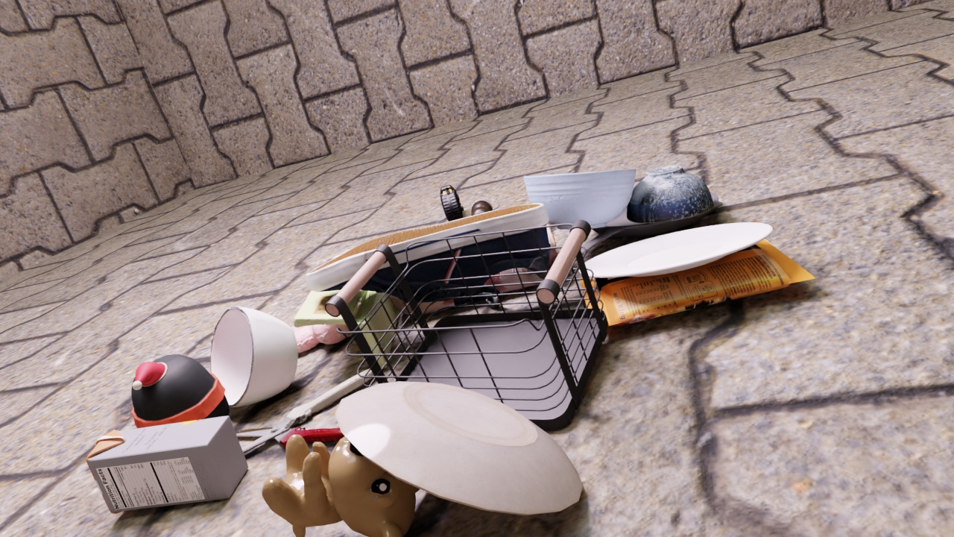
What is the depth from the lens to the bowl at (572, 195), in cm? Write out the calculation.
Edge pixels: (527, 194), (634, 187)
True size across the view ≈ 14.4 cm
Size in the image = √((634 - 527)² + (194 - 187)²) = 107 px
Focal length ≈ 680 px
Distance = focal length · true size / size in the image = 680 · 14.4 / 107 = 91.5 cm
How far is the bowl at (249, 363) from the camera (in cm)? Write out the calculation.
Edge pixels: (243, 307), (243, 407)
True size across the view ≈ 11.8 cm
Size in the image = 407 - 307 = 100 px
Distance = focal length · true size / size in the image = 680 · 11.8 / 100 = 80.2 cm
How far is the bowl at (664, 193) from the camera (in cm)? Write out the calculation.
Edge pixels: (626, 213), (713, 200)
True size across the view ≈ 11.8 cm
Size in the image = √((713 - 626)² + (213 - 200)²) = 88 px
Distance = focal length · true size / size in the image = 680 · 11.8 / 88 = 91.2 cm
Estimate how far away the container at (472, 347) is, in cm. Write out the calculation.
Edge pixels: (329, 313), (604, 313)
True size across the view ≈ 26.6 cm
Size in the image = 604 - 329 = 275 px
Distance = focal length · true size / size in the image = 680 · 26.6 / 275 = 65.8 cm
